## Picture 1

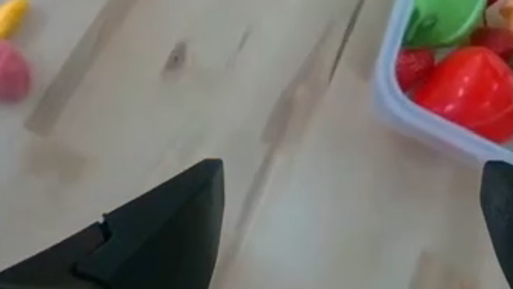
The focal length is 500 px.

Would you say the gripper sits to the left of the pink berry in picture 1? No.
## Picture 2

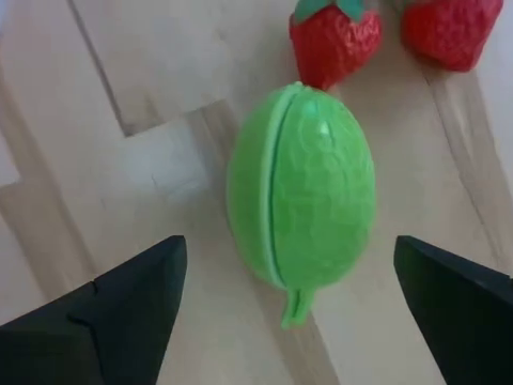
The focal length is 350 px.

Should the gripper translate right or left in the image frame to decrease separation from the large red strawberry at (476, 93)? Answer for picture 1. right
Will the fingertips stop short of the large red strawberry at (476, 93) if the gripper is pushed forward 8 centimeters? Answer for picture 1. Yes.
